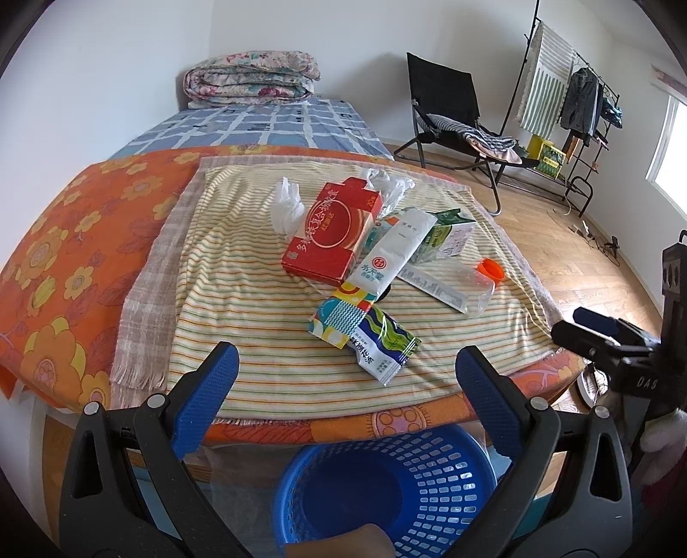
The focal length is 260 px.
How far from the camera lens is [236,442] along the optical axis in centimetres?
17.6

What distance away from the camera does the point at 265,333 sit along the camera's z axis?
9.72 inches

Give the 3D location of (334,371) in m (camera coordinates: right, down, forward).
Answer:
(-0.010, 0.094, 0.236)

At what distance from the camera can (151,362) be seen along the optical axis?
7.68 inches

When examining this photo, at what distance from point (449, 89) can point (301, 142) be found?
1.349 metres

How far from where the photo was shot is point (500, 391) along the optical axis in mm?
73

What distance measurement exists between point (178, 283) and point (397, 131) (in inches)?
77.43

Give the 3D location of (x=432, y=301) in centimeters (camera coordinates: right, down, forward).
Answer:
(10.9, 3.9, 31.6)

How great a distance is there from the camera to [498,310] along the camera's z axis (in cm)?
33.0

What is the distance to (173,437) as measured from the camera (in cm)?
5.4

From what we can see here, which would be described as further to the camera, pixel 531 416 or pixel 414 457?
pixel 414 457

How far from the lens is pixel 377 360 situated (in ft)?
0.790

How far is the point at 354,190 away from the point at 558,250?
159.9cm

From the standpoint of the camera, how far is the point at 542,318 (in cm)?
34.0

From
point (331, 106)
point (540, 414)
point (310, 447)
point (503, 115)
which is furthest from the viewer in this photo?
point (503, 115)

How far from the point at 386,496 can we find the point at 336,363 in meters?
0.358

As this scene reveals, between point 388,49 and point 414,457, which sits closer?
point 414,457
